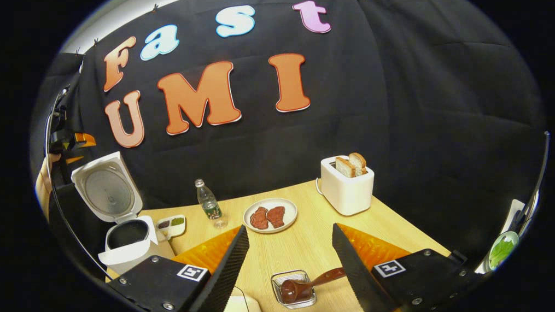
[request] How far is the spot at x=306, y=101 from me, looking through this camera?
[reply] 742 mm
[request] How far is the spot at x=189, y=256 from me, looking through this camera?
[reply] 85 mm
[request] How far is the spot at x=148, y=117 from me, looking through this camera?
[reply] 640 mm
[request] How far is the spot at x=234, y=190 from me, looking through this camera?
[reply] 833 mm
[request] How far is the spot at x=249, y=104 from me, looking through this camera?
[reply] 708 mm
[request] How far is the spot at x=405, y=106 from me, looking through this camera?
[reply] 654 mm
